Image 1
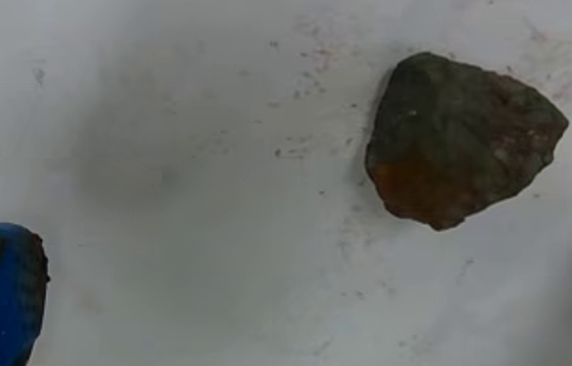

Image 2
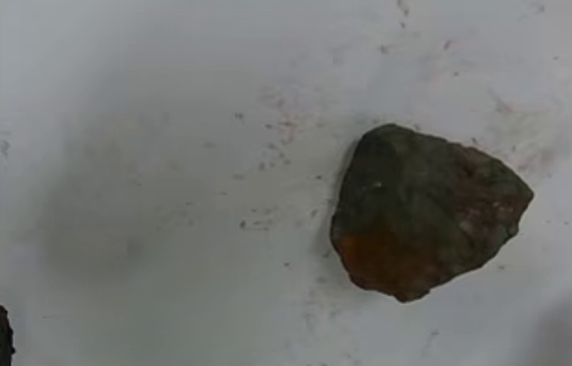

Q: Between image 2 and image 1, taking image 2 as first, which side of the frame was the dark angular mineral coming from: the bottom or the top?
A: the bottom
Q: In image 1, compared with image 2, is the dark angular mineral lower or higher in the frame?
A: higher
